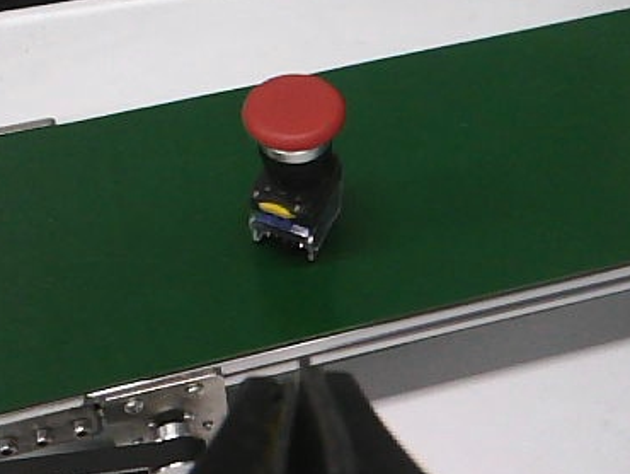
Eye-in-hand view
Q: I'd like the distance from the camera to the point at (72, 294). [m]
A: 0.348
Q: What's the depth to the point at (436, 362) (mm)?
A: 374
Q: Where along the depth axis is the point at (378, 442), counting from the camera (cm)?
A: 9.6
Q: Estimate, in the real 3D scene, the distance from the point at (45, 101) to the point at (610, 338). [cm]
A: 34.9
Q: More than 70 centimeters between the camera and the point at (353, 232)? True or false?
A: false
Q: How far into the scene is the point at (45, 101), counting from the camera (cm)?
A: 50.9
